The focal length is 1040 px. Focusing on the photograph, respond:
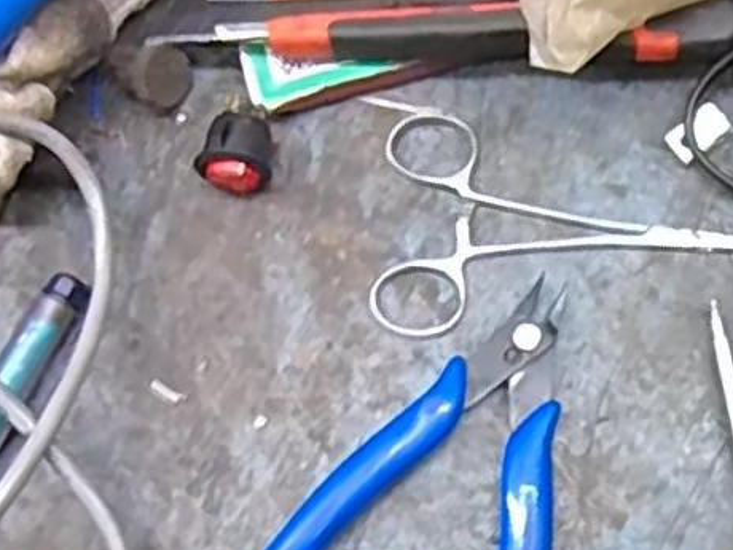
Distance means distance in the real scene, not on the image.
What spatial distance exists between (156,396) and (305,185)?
7.5 cm

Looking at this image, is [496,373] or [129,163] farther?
[129,163]

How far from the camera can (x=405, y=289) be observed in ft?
1.027

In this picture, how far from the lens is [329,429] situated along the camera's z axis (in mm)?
303

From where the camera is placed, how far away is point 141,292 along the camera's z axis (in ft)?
1.057

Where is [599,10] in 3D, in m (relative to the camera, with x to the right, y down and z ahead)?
(0.062, -0.071, 0.271)

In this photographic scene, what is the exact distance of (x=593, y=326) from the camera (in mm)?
302

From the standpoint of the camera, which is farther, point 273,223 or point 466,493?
point 273,223

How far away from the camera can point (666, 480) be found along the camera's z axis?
28.6 centimetres

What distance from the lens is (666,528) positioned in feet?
0.926

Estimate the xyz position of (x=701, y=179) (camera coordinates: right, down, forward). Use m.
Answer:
(0.103, -0.029, 0.311)

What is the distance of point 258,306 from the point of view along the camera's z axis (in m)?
0.317

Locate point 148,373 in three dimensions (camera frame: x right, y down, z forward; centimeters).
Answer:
(-6.1, 2.8, 31.5)

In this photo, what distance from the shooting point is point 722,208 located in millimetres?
307

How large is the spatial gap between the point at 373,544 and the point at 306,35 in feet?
0.487

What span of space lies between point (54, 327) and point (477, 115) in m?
0.138

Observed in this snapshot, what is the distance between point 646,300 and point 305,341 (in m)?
0.101

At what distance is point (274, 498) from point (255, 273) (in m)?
0.066

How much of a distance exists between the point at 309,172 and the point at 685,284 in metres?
0.120

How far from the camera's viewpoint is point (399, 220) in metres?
0.320

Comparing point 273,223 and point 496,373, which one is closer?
point 496,373
